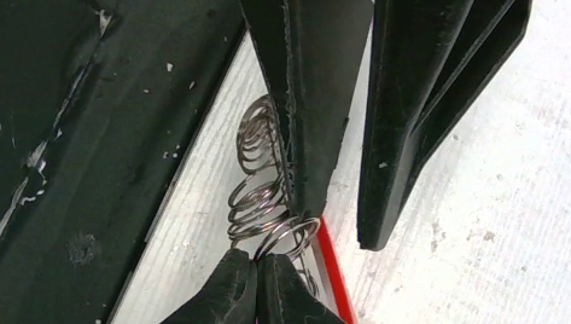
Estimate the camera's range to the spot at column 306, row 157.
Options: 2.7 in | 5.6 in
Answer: 5.6 in
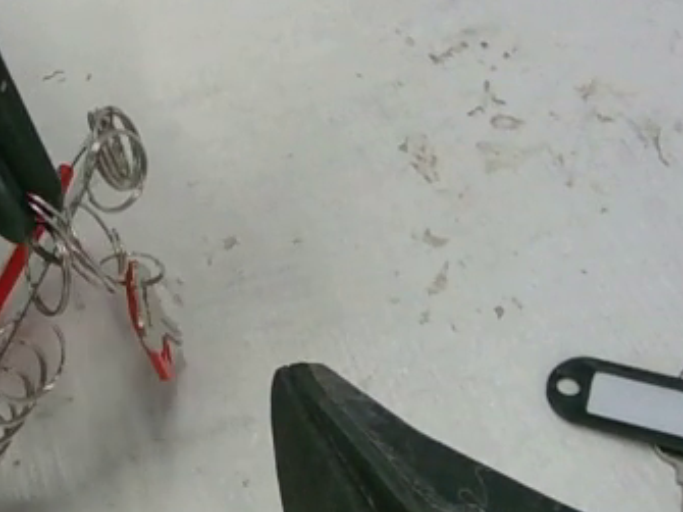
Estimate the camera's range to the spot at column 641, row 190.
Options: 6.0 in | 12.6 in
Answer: 12.6 in
